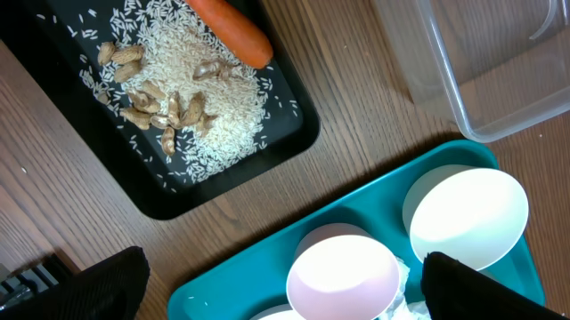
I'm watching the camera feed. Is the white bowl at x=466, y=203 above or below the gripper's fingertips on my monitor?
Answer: The white bowl at x=466, y=203 appears above the gripper's fingertips in the photo.
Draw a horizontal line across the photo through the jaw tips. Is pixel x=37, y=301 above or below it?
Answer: Pixel x=37, y=301 appears below the jaw tips in the photo.
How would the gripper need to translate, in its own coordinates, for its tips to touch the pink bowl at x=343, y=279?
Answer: 7.0 centimetres to the right, 21.0 centimetres down and 17.9 centimetres forward, relative to the hand.
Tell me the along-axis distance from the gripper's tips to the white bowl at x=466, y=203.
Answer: Approximately 19.7 centimetres.
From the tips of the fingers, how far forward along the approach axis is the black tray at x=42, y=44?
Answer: About 19.3 centimetres.
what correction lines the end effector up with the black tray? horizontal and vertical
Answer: About 20.8 centimetres to the left and 5.4 centimetres up.
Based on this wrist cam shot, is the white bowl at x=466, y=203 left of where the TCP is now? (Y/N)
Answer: N
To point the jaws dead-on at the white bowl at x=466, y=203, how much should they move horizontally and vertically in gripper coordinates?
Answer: Aligning the claw with the white bowl at x=466, y=203 in gripper coordinates takes 20.1 centimetres to the right and 11.1 centimetres down.
